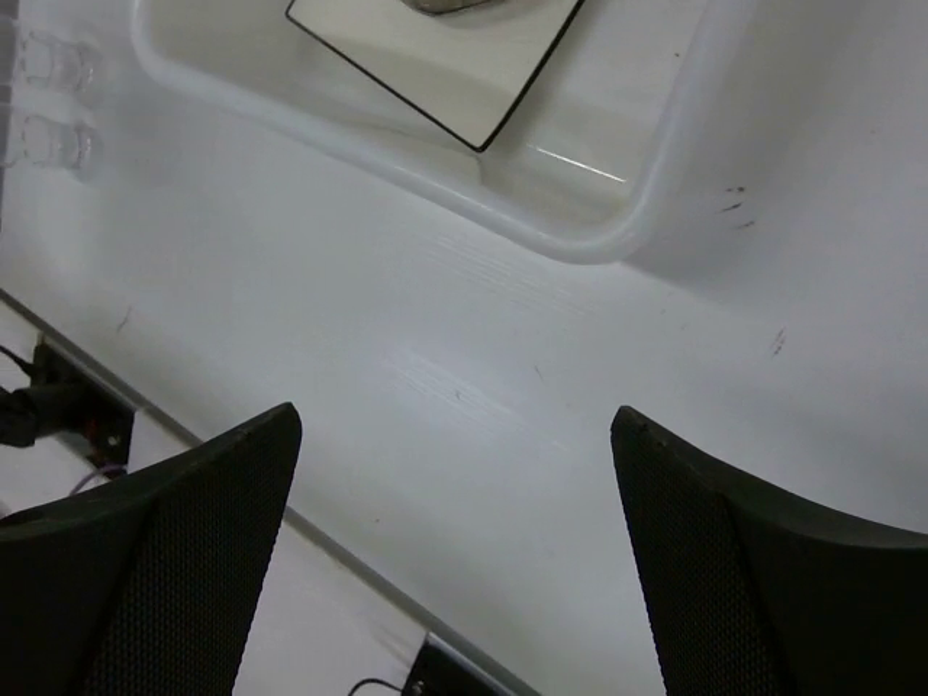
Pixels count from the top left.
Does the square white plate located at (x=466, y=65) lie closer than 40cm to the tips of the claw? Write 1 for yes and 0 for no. 1
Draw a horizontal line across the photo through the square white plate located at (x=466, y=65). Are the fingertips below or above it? below
